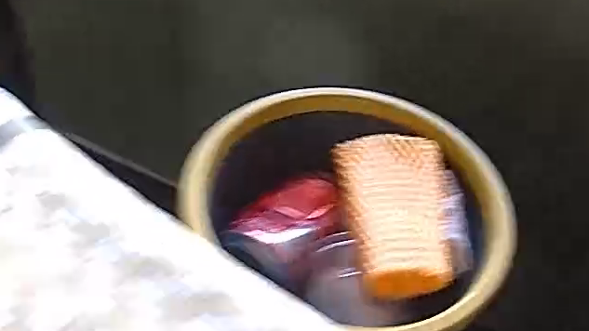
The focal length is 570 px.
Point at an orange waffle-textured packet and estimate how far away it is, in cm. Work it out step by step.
Location: (391, 177)
Edges: (346, 224), (441, 206)
Size in the image = √((441 - 346)² + (224 - 206)²) = 97 px
True size ≈ 6.8 cm
Distance from the camera = focal length · true size / size in the image = 570 · 6.8 / 97 = 40.0 cm
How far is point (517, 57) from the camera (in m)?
0.593
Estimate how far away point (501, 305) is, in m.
0.905
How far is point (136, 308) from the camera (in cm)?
27.6
